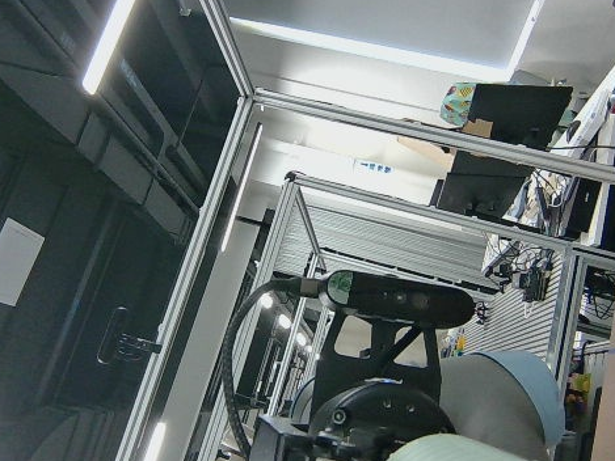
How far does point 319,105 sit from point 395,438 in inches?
46.35

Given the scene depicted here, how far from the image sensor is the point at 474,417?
38.8 cm

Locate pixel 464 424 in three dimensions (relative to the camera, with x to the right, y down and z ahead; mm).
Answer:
(98, 121, 385)

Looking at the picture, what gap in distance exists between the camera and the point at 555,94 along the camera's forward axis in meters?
2.075

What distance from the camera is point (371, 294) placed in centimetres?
34.8

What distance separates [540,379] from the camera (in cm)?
42.7

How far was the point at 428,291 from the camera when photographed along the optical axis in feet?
1.151

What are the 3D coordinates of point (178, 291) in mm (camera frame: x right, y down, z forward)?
(-294, 139, 1389)

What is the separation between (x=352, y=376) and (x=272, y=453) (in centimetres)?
12.2

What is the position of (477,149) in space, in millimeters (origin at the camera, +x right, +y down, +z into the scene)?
(387, -184, 1380)

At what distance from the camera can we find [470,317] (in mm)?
350

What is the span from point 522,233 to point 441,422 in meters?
1.681

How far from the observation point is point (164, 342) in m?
1.345

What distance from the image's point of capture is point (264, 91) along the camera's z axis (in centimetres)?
140.3

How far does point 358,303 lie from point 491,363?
5.58 inches

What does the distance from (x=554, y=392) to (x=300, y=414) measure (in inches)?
6.93

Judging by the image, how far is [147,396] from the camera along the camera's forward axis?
1334mm

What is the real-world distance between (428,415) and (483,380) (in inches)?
4.36
